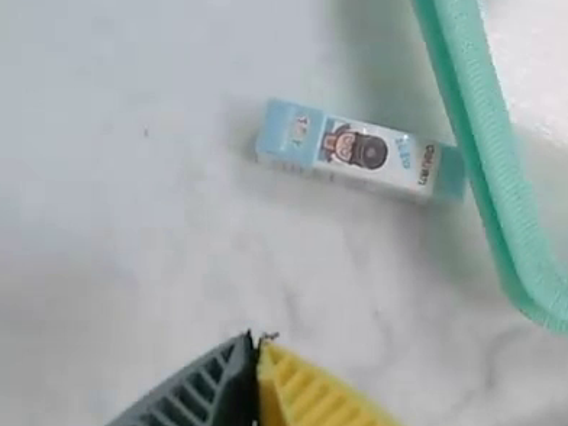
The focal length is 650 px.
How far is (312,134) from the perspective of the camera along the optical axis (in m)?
0.187

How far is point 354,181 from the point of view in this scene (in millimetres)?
190

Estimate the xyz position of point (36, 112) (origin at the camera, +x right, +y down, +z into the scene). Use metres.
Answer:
(-0.075, -0.031, 0.205)

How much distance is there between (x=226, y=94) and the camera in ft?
0.672

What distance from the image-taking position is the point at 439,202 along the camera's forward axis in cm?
19.0

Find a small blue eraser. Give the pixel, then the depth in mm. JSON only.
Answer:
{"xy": [358, 152], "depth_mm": 185}

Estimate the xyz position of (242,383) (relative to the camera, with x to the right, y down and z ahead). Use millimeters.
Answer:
(-8, 31, 118)

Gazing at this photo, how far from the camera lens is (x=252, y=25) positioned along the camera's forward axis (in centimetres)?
20.8

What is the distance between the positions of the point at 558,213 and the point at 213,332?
4.33 inches

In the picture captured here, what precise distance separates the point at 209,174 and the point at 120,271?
4.0 cm

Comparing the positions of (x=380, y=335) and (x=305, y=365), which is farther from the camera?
(x=380, y=335)

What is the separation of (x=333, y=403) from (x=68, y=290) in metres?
0.113

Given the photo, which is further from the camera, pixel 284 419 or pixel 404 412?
pixel 404 412

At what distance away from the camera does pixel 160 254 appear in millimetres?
198

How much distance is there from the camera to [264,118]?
0.189m

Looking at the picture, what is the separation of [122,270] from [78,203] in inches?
0.96

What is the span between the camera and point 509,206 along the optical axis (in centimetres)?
16.6
